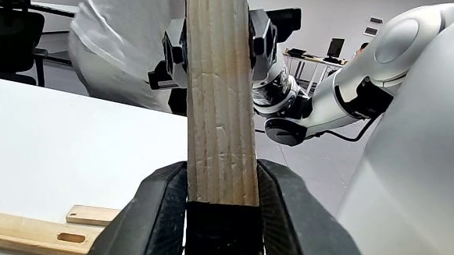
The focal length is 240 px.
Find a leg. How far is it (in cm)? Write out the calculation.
Location: (219, 104)
Edges: (187, 115), (252, 115)
Size in the image = 252 − 187 = 65 px
Physical size ≈ 2.7 cm
Depth = focal length × physical size ÷ size in the image = 240 × 2.7 ÷ 65 = 10.0 cm
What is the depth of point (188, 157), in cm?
9.7
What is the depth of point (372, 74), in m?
0.293
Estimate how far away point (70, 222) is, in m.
0.307
